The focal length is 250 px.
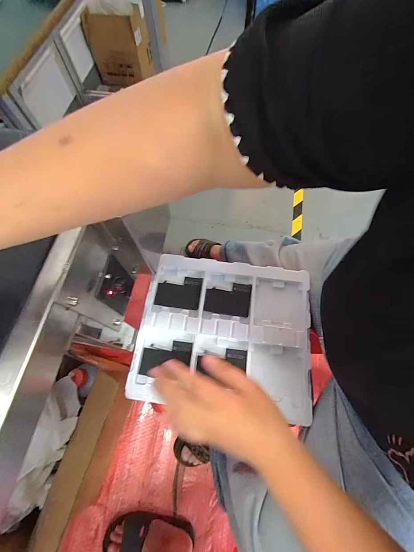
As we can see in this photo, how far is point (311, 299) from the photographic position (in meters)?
0.491

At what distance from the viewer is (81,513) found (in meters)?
0.689

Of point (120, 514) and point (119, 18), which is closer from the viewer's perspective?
point (120, 514)

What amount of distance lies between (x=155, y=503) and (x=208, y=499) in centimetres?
16.2

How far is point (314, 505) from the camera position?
0.694 ft

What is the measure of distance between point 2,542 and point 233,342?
24.23 inches

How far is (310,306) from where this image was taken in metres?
0.486

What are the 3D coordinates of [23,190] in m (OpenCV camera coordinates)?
(-0.109, -0.051, 0.148)

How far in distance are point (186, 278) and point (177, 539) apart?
0.754 m

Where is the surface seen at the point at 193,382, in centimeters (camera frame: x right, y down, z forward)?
(-1.4, 11.6, 27.1)

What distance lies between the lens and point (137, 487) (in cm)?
76.8

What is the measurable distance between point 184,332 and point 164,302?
73mm

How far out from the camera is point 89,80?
5.095 feet

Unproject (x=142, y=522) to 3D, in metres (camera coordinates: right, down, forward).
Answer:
(-0.191, 0.727, 0.731)

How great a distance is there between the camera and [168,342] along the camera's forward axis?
18.44 inches

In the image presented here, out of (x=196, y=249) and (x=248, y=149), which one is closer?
(x=248, y=149)

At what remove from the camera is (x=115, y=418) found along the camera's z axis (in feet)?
2.516

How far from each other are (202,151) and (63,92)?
1.543 metres

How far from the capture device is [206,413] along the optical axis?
0.249 meters

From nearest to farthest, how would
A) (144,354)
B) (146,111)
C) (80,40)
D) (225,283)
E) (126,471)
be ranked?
1. (146,111)
2. (144,354)
3. (225,283)
4. (126,471)
5. (80,40)

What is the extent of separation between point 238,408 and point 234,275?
0.296m

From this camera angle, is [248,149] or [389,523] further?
[389,523]

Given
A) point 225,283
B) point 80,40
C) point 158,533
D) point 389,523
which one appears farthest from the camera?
point 80,40
